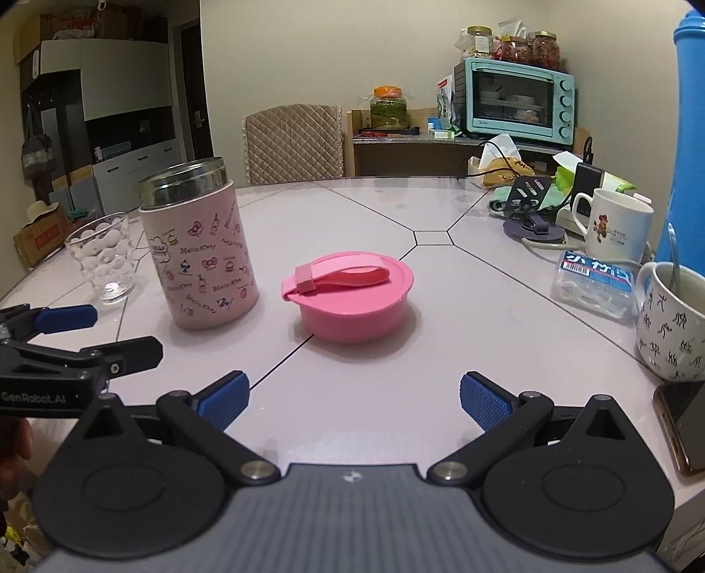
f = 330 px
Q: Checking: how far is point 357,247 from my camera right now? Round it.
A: Somewhere near 15in.
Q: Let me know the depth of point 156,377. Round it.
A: Somewhere near 8in.
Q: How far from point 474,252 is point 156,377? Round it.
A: Around 13in.
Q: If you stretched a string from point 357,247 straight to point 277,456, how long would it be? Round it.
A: roughly 10in
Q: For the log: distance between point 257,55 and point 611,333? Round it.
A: They're about 63in apart.
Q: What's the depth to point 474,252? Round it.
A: It's 14in away.
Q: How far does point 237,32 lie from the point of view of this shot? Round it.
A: About 43in.
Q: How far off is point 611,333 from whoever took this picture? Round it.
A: Somewhere near 8in.
